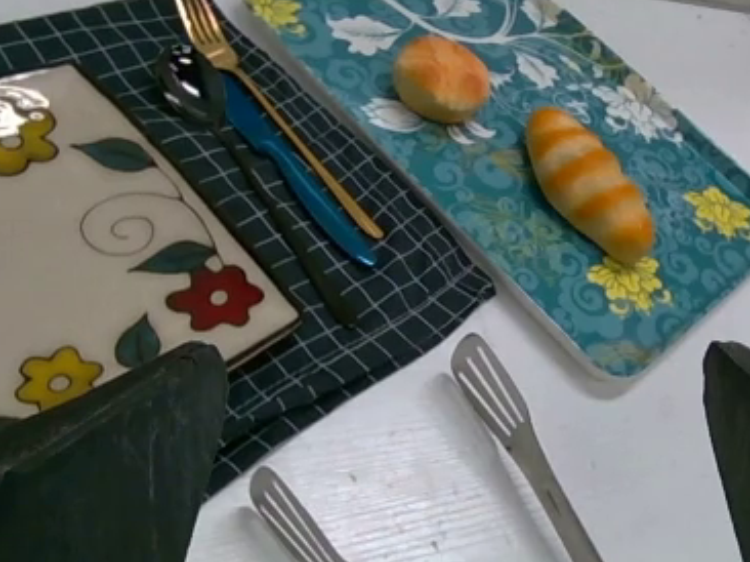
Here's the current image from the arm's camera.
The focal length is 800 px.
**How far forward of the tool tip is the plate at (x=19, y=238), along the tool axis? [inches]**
6.6 in

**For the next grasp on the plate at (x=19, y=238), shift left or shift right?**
Left

